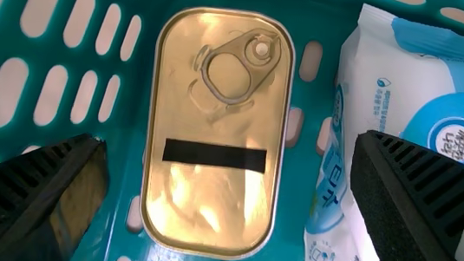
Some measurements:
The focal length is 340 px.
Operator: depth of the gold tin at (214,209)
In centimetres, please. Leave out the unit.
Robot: 14.1
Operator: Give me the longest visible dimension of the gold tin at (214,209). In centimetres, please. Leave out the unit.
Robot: 10.1
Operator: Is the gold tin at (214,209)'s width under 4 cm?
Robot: no
